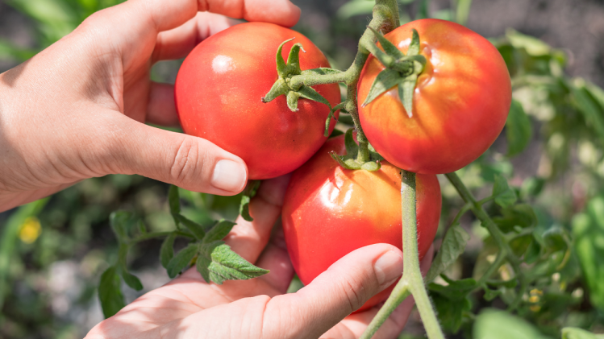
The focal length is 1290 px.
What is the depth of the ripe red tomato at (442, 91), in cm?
49.4
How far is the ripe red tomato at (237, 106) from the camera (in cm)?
53.9
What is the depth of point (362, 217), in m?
0.538
